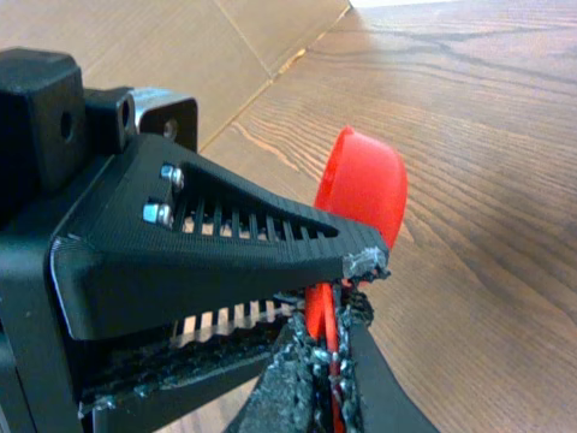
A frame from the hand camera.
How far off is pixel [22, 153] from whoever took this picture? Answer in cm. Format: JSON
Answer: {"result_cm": 7.5}
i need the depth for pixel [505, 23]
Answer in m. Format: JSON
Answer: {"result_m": 0.453}
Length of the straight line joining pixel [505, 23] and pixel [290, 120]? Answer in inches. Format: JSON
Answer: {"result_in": 12.6}
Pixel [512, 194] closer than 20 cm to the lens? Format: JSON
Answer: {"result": false}
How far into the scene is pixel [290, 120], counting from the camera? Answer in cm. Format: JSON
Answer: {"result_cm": 62.0}
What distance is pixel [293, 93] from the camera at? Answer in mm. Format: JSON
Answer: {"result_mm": 680}
